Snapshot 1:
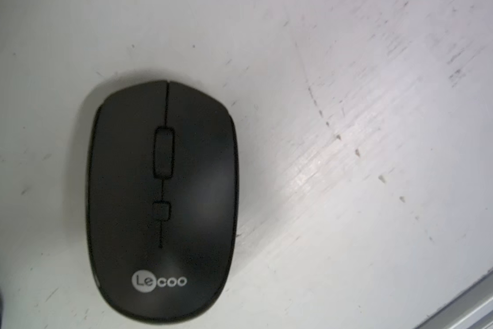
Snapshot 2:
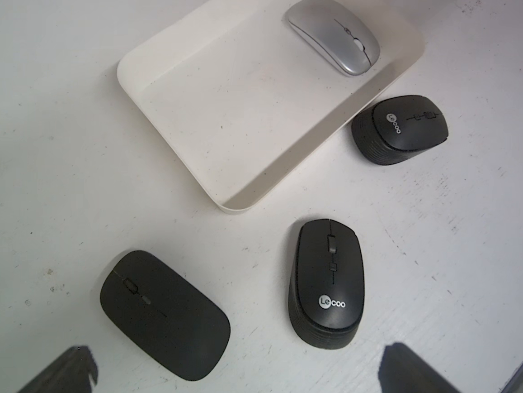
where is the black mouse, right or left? left
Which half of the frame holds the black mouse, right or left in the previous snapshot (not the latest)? left
